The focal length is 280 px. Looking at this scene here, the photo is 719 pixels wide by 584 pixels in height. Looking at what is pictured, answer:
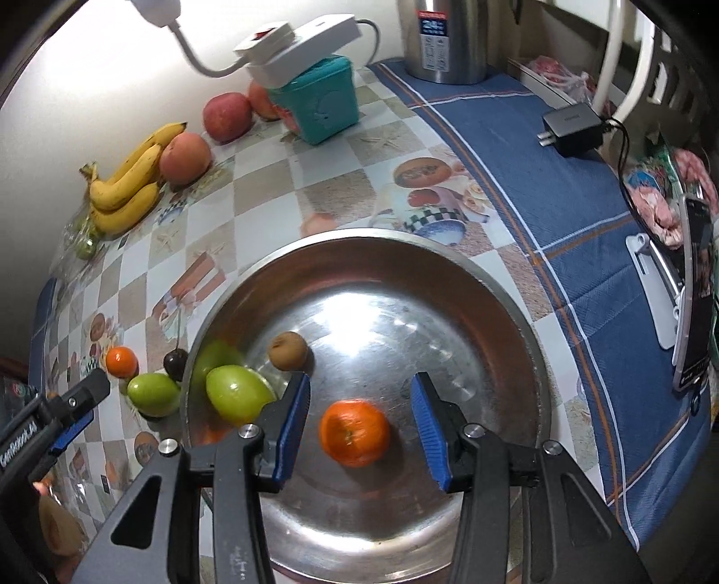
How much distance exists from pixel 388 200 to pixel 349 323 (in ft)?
0.353

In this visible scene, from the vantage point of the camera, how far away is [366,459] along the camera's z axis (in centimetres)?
13.3

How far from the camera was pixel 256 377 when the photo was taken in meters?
0.167

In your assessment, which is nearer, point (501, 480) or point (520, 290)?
point (501, 480)

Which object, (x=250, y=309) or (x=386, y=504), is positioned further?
(x=250, y=309)

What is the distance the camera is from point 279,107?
227 millimetres

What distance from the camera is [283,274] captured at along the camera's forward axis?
187mm

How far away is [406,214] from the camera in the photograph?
20.8 cm

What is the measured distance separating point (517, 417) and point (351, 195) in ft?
0.691

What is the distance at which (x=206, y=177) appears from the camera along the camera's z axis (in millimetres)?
285

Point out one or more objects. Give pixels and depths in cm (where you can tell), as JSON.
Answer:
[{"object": "phone", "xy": [697, 296]}, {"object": "green fruit", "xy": [238, 395], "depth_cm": 15.3}, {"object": "small brown fruit", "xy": [287, 351], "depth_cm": 17.1}, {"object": "teal box", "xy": [323, 103], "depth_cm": 21.7}, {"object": "charger", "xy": [570, 128]}, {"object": "steel kettle", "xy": [445, 41]}]

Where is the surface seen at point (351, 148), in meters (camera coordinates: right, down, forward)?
(-0.007, -0.163, 0.248)

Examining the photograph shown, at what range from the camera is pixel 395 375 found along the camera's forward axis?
0.569 feet

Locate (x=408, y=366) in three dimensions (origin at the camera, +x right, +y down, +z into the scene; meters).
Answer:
(0.033, 0.038, 0.173)

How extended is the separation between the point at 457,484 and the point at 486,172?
0.246 meters

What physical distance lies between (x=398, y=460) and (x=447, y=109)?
353 millimetres

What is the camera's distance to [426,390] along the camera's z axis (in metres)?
0.101

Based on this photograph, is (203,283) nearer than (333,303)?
No
